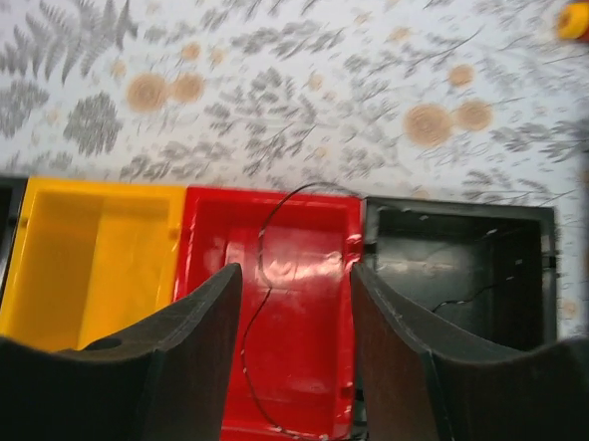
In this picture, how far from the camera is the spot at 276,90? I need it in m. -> 0.36 m
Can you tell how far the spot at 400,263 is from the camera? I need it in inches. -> 13 in
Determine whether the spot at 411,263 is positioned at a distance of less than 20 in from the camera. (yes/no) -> yes
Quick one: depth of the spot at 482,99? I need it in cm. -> 34 cm
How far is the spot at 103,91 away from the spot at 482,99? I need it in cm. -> 35 cm
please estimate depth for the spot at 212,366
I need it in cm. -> 10 cm
